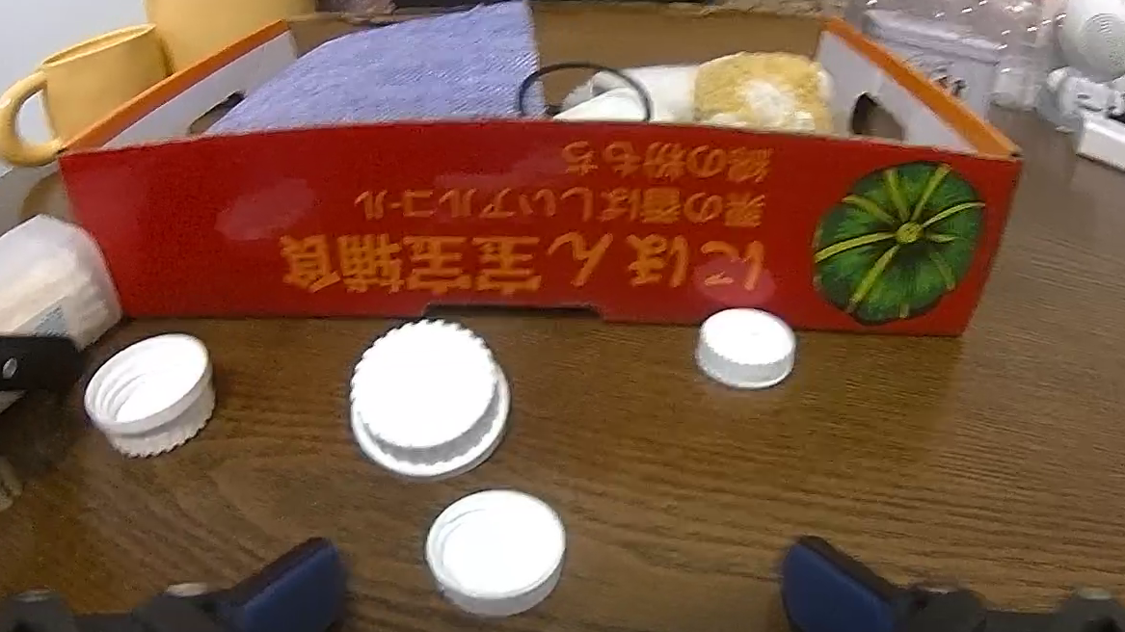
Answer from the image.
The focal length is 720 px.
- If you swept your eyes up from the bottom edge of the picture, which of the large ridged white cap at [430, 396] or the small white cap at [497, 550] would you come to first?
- the small white cap
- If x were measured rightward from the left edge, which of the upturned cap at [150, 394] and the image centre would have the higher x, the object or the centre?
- the centre
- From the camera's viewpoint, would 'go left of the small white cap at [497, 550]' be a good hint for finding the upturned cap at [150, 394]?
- yes
